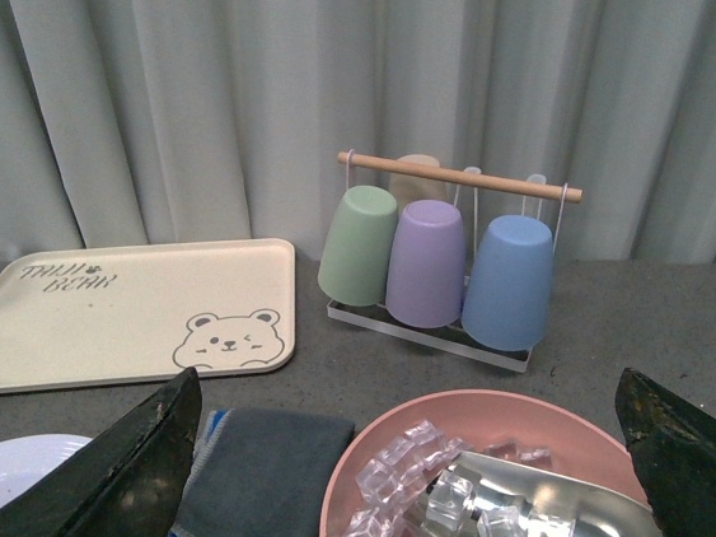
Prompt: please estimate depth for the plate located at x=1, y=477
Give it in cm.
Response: Close to 39.4 cm.

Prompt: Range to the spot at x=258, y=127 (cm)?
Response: The spot at x=258, y=127 sits about 62.5 cm away.

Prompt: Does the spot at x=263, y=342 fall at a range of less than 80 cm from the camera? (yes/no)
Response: yes

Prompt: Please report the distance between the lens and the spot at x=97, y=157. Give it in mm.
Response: It's 609 mm away.

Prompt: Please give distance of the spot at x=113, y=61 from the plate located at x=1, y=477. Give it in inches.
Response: Around 17.6 in.

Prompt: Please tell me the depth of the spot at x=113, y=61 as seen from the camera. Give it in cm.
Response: 58.2 cm, roughly.

